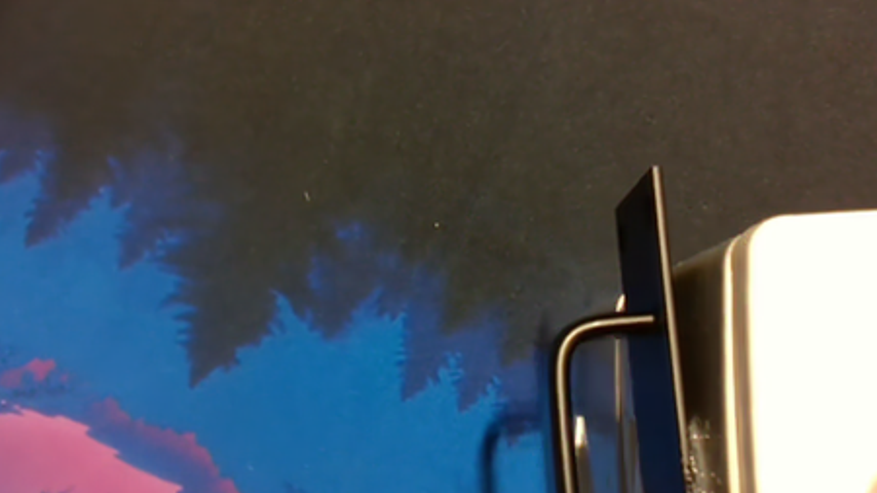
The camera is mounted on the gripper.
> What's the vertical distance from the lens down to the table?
The camera is at 14.9 inches.
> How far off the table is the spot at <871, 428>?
It's 7.8 inches up.
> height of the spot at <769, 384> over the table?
Its height is 7.8 inches.
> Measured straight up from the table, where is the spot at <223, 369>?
It's 0.0 inches up.
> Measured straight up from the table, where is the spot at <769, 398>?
It's 7.8 inches up.
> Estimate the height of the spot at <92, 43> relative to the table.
It's 0.0 inches up.
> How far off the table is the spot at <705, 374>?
Its height is 7.6 inches.
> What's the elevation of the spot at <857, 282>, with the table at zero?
It's 7.9 inches up.
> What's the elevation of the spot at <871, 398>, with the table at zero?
Its height is 7.8 inches.
